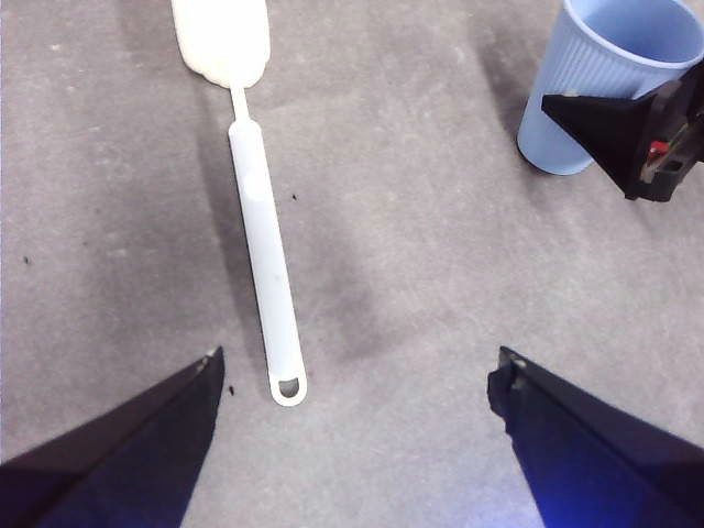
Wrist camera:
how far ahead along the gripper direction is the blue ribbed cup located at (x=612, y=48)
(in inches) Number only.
7.0

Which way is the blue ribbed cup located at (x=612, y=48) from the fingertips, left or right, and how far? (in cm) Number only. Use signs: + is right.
13.5

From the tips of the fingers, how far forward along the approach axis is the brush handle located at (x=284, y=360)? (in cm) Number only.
11.7

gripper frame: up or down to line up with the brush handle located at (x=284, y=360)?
down

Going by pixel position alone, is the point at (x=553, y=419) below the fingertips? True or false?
True.

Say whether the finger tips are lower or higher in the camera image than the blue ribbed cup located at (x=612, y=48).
Lower.

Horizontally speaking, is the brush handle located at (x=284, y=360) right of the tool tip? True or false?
False.

